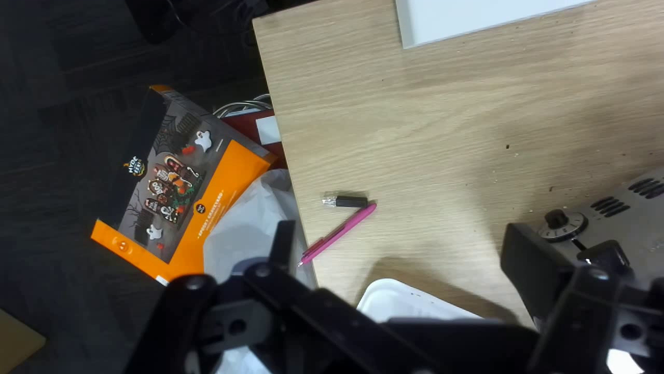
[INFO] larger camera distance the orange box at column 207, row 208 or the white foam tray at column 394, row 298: the orange box
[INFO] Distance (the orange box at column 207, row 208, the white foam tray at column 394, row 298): 37.0 cm
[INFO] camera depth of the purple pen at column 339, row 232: 51.3 cm
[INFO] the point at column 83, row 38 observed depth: 127.9 cm
